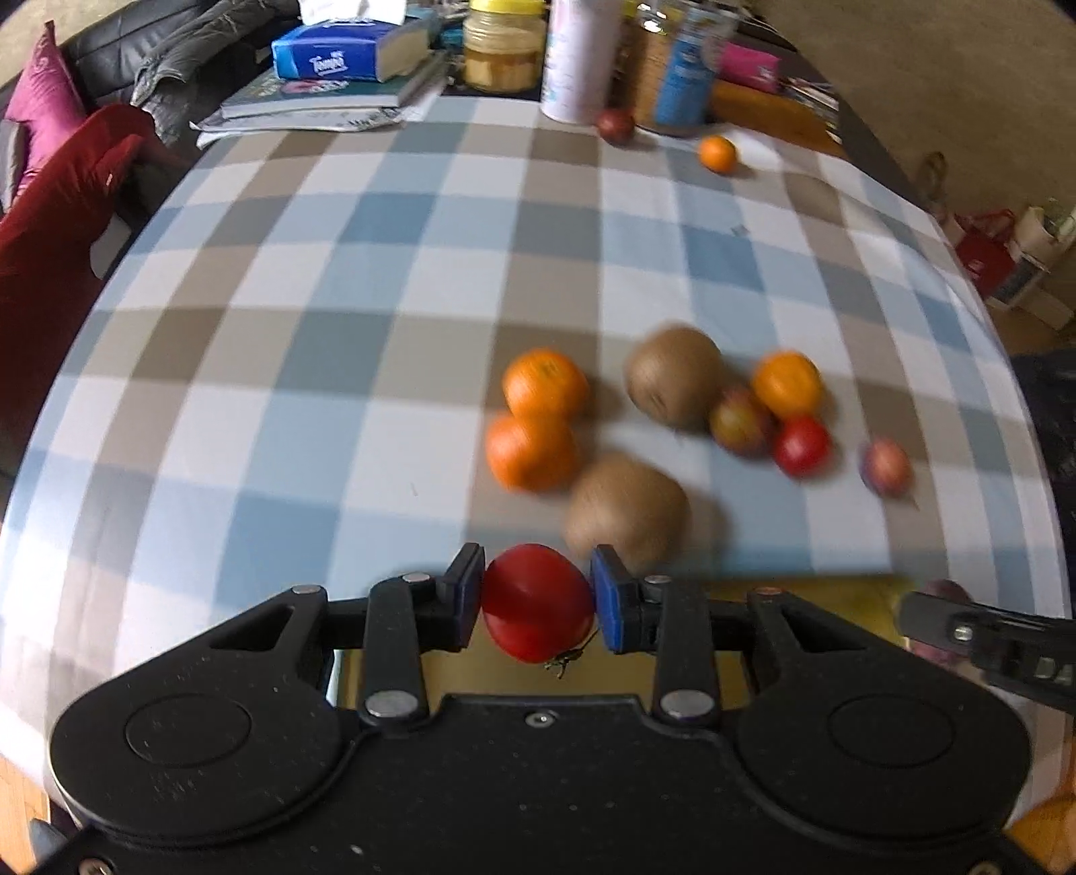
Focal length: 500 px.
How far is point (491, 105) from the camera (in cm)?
44.4
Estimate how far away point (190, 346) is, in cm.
28.1
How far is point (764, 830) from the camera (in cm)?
3.7
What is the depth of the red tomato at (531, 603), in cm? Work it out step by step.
True size ~ 3.2 cm
Edges: (487, 627), (583, 577)
Apparent size = sqrt((583 - 487)**2 + (627 - 577)**2) = 108 px
Distance = focal length * true size / apparent size = 500 * 3.2 / 108 = 14.8 cm
